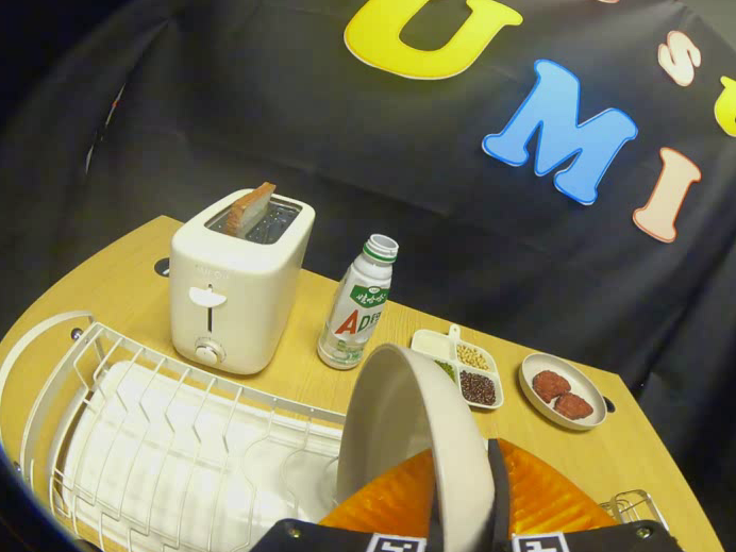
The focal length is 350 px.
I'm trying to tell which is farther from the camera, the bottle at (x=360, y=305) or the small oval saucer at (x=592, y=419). the small oval saucer
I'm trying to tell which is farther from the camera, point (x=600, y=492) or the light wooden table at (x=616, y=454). the light wooden table at (x=616, y=454)
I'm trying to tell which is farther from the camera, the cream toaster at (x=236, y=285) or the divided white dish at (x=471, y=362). the divided white dish
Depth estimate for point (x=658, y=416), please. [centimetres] around 71.2 centimetres
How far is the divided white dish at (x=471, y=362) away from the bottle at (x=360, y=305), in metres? around 0.252 metres
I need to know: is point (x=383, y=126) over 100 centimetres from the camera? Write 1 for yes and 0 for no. 0
